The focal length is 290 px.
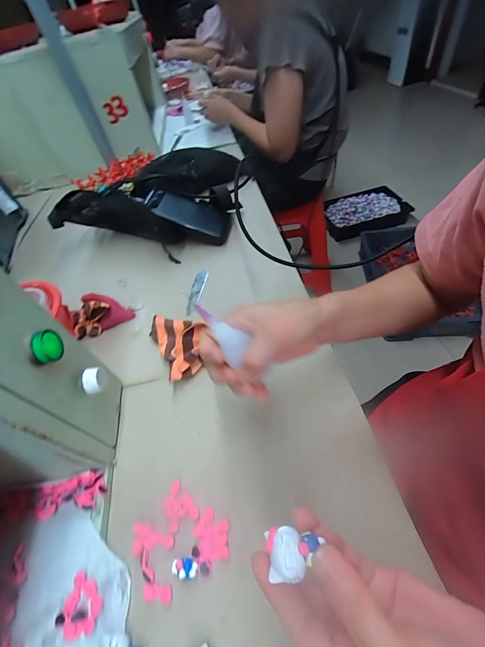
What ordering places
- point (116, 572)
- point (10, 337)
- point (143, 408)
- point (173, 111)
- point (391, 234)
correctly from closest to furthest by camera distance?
point (10, 337)
point (116, 572)
point (143, 408)
point (173, 111)
point (391, 234)

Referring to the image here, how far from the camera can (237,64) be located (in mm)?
1355

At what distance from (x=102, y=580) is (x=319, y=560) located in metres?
0.202

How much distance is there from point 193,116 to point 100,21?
388mm

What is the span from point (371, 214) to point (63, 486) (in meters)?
1.748

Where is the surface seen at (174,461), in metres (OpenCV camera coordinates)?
(-0.070, 0.143, 0.297)

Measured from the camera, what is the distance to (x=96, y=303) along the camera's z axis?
0.427 meters

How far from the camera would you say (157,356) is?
1.283 ft

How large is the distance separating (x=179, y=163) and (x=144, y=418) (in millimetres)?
569

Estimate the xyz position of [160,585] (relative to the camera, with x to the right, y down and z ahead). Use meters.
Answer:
(-0.069, 0.219, 0.241)

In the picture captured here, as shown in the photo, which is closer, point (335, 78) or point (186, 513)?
point (186, 513)

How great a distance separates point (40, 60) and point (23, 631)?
979 mm

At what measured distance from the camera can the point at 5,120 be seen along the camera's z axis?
0.808m

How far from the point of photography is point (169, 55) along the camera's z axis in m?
1.720

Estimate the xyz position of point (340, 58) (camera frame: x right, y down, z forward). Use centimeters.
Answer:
(26.0, -70.5, 76.4)

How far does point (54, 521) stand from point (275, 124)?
0.985 meters

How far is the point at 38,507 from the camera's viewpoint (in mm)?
277

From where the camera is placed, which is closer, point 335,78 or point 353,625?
point 353,625

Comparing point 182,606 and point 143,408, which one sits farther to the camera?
point 143,408

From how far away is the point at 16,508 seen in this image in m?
0.279

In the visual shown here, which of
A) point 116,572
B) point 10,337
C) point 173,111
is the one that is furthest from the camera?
point 173,111

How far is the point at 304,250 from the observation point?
1464mm

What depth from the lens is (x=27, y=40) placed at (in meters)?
0.951
